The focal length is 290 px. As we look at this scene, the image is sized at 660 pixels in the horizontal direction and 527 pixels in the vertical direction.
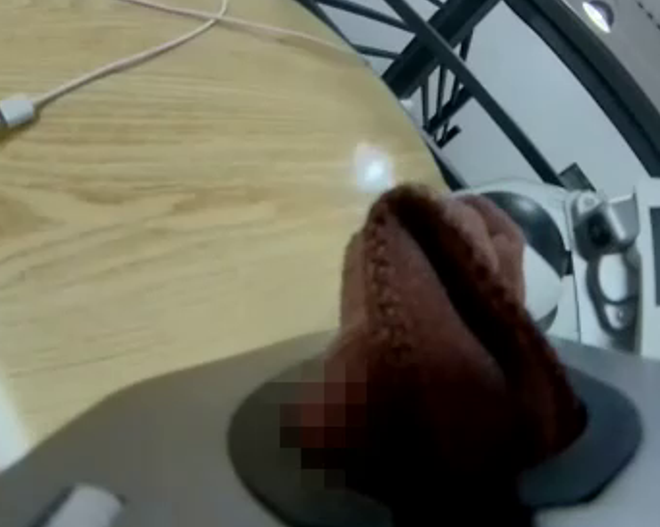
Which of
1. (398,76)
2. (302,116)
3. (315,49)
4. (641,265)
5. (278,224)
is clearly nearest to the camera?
(641,265)

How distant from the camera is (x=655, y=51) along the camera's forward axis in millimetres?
1408

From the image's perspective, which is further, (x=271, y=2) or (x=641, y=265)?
(x=271, y=2)

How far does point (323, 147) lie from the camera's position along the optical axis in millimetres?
218

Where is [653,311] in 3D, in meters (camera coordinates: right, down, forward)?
(0.149, 0.037, 0.090)

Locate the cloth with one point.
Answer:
[437, 319]

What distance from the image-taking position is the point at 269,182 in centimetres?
18.3

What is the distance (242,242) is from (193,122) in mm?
83

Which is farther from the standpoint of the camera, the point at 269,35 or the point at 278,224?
the point at 269,35

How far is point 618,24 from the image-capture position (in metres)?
1.528

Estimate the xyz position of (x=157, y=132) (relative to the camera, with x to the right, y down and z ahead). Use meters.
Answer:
(-0.104, -0.068, 0.157)

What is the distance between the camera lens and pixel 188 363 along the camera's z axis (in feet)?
0.429

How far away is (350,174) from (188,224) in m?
0.122

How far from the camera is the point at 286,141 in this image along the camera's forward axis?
0.202 meters

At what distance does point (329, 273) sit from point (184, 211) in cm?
8.6

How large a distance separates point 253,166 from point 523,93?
3760 millimetres

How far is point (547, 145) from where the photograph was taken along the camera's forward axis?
2647mm

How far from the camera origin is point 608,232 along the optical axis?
10.7cm
